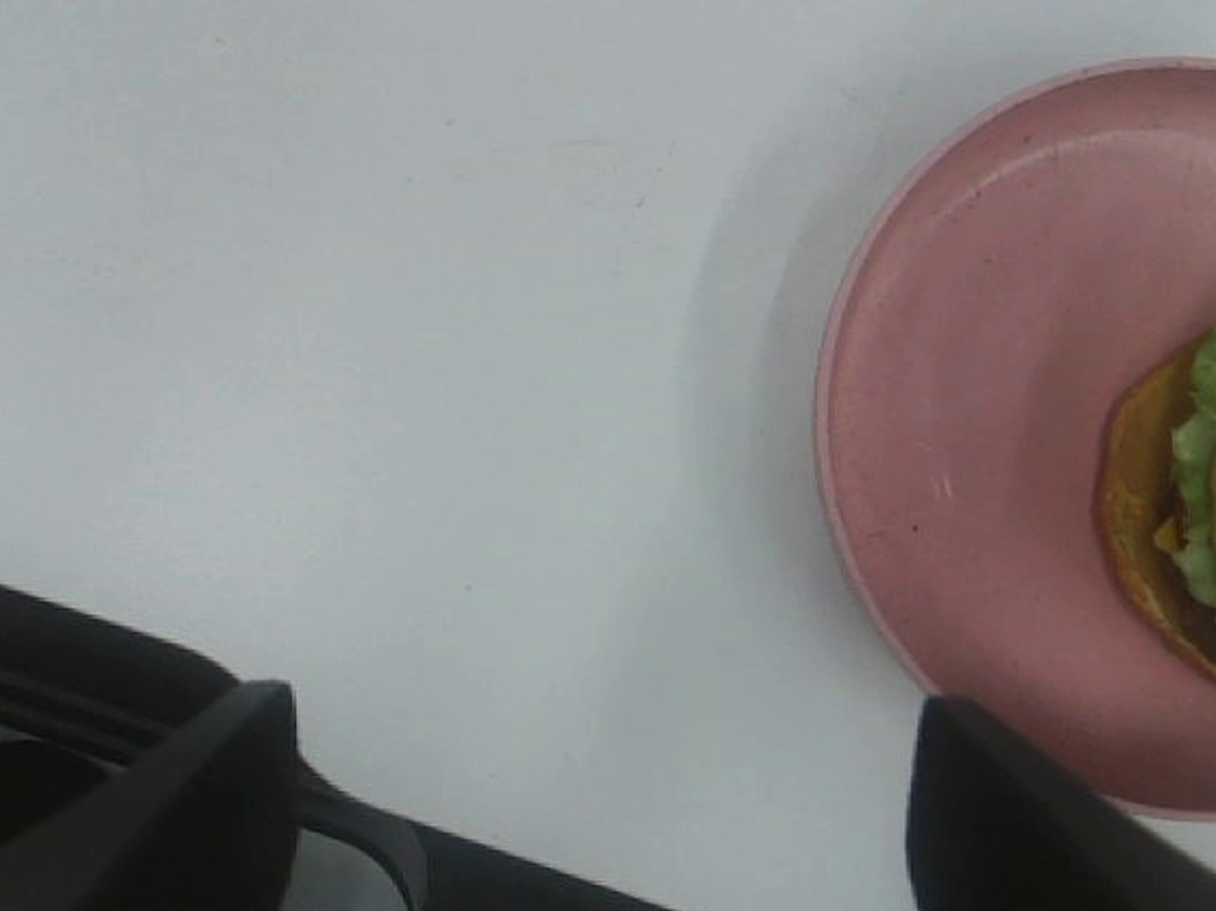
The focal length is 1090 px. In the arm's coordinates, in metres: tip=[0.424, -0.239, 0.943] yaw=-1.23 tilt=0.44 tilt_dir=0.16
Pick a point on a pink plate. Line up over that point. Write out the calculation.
Pink plate: at (1079, 234)
Spot straight below the gripper: (546, 644)
Offset right in the image ~ 0.150 m
Offset up in the image ~ 0.117 m
Image right, in the arm's axes = (cos(yaw), sin(yaw)) = (cos(-1.23), sin(-1.23)) = (0.334, -0.942)
Image up, in the arm's axes = (-sin(yaw), cos(yaw)) = (0.942, 0.334)
Move = offset right * image right + offset up * image up = 0.150 * (0.334, -0.942) + 0.117 * (0.942, 0.334) = (0.160, -0.102) m
New position = tip + move = (0.424, -0.239) + (0.160, -0.102) = (0.584, -0.341) m
Length of the move = sqrt(0.160**2 + (-0.102)**2) = 0.190 m
Lined up to begin with (within 0.02 m)? 0.190 >= 0.02, so no
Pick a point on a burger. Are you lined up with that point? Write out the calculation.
Burger: at (1206, 491)
Spot straight below the gripper: (546, 644)
Offset right in the image ~ 0.154 m
Offset up in the image ~ 0.040 m
Image right, in the arm's axes = (cos(yaw), sin(yaw)) = (cos(-1.23), sin(-1.23)) = (0.334, -0.942)
Image up, in the arm's axes = (-sin(yaw), cos(yaw)) = (0.942, 0.334)
Move = offset right * image right + offset up * image up = 0.154 * (0.334, -0.942) + 0.040 * (0.942, 0.334) = (0.089, -0.132) m
New position = tip + move = (0.424, -0.239) + (0.089, -0.132) = (0.513, -0.371) m
Length of the move = sqrt(0.089**2 + (-0.132)**2) = 0.159 m
Lined up (within 0.02 m)? 0.159 >= 0.02, so no
